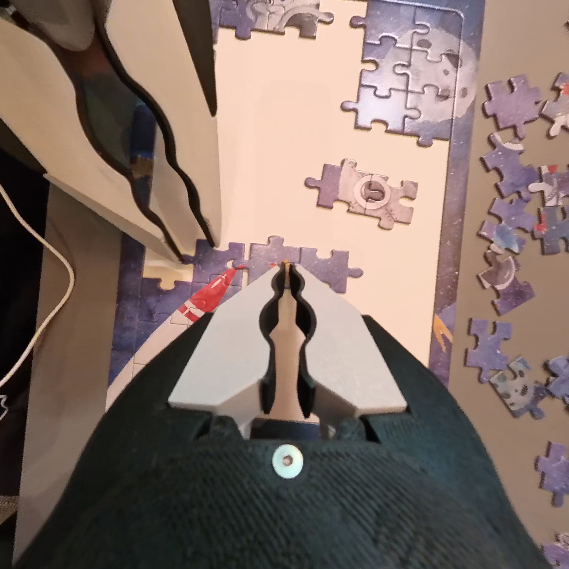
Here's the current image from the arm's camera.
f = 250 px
Q: How far away does the surface at (x=528, y=208) sit from the point where this was shot, in centimeters?
A: 16.5 centimeters.
Q: How far away does the surface at (x=405, y=448) sit from the point where this was shot, in centimeters?
A: 5.4 centimeters.
Q: How far away does the surface at (x=168, y=390) sit from the point where this was shot, in centimeters?
A: 6.7 centimeters.
Q: How far away does the surface at (x=172, y=354) sit from the point where this was shot, in centimeters?
A: 7.8 centimeters.
Q: How far away does the surface at (x=268, y=321) sit from the point where this was shot, in centimeters?
A: 9.9 centimeters.
Q: How far away does the surface at (x=248, y=62) sit from the point where this was shot, in centimeters?
A: 16.3 centimeters.
